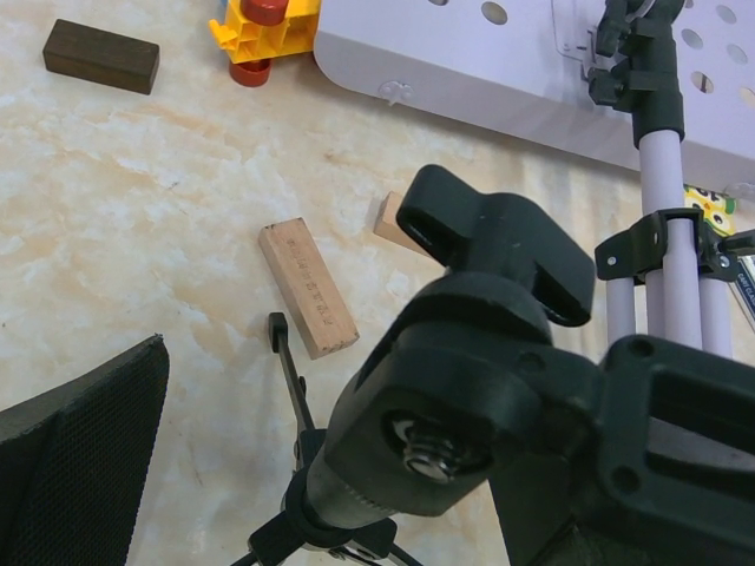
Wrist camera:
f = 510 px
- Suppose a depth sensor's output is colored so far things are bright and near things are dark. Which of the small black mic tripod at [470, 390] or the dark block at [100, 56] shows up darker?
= the small black mic tripod
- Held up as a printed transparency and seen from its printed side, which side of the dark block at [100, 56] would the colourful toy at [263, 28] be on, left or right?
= right
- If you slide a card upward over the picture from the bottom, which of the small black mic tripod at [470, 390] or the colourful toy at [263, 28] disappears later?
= the colourful toy
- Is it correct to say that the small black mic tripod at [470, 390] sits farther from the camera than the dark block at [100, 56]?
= no
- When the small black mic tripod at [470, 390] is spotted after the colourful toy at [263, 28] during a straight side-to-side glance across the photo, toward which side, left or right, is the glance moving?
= right
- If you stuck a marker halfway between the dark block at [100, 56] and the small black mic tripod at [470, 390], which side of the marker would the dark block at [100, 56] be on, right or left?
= left
